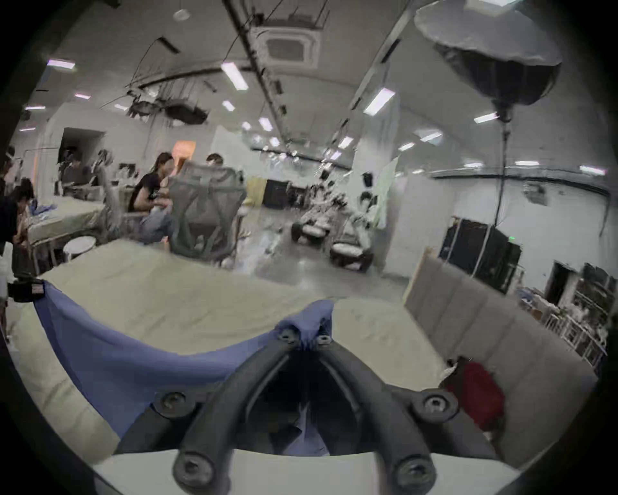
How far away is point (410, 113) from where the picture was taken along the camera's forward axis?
4.702m

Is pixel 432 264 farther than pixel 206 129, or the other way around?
pixel 206 129

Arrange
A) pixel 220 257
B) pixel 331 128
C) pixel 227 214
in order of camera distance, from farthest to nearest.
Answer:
pixel 331 128 → pixel 220 257 → pixel 227 214

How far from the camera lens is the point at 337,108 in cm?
548.5

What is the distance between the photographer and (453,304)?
0.601 meters

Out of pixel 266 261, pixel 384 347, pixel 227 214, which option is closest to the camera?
pixel 384 347

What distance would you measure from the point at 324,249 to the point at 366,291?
1508 mm

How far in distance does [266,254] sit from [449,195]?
10.317ft

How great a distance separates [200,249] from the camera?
105.9 cm

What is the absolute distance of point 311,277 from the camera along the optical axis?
89.49 inches

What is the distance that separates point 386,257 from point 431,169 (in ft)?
21.469

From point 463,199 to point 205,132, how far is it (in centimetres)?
1016.0

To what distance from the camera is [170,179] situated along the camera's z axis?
0.780 m

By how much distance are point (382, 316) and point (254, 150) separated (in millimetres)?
8318

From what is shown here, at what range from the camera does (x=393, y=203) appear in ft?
9.901

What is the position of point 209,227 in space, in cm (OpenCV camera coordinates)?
(-62.3, -12.9, 103.9)

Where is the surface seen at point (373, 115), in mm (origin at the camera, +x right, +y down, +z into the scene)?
(2076, -4241, 4668)

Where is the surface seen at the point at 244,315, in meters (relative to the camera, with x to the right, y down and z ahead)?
(-0.247, 0.258, 0.640)

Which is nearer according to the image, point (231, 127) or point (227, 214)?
point (227, 214)

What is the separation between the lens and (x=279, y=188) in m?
6.833

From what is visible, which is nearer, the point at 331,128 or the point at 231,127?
the point at 231,127

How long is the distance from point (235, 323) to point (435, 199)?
318.4 cm

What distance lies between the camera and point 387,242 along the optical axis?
2.946m
